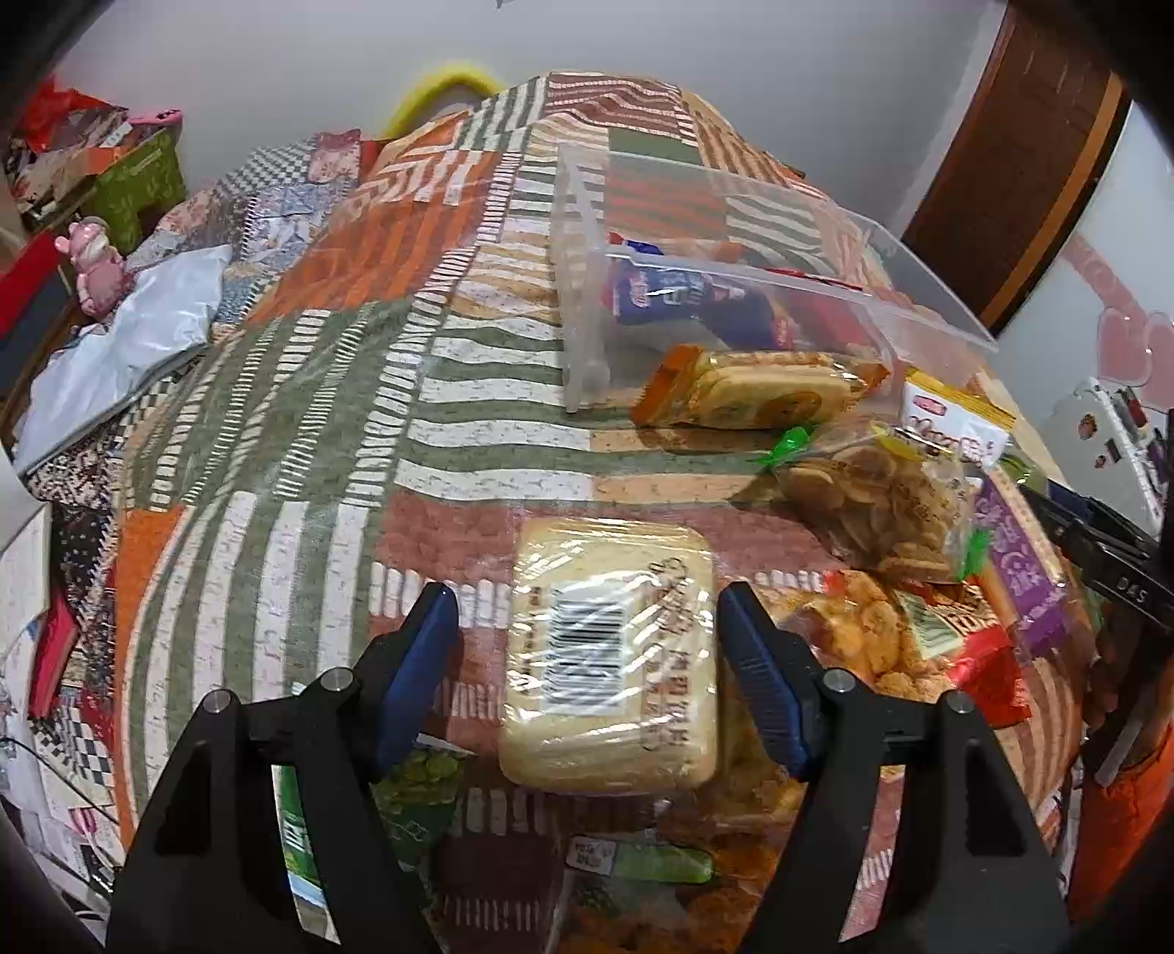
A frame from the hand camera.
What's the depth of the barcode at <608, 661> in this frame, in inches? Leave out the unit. 4.0
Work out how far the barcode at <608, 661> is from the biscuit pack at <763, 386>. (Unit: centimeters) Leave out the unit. 11.6
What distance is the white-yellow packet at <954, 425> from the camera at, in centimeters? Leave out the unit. 16.5
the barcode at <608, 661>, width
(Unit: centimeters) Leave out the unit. 1.8
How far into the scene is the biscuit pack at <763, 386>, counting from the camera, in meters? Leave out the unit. 0.160
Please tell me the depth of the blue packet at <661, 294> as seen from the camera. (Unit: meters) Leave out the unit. 0.149
